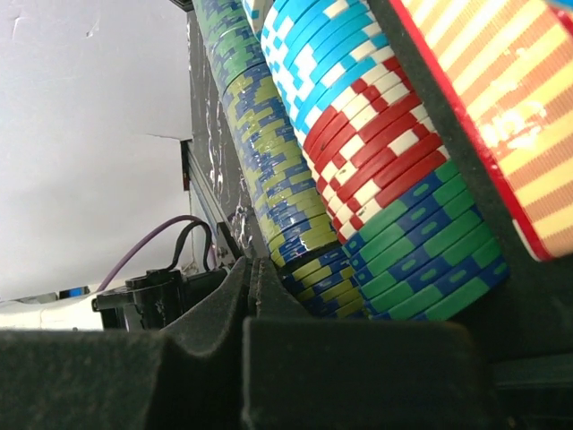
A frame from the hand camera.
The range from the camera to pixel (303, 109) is 9.8 cm.
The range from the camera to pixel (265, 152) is 14.0 cm.
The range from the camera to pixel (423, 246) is 7.6 cm.
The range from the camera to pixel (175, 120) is 61.8 cm.
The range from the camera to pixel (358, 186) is 8.5 cm.
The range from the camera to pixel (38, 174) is 57.8 cm.
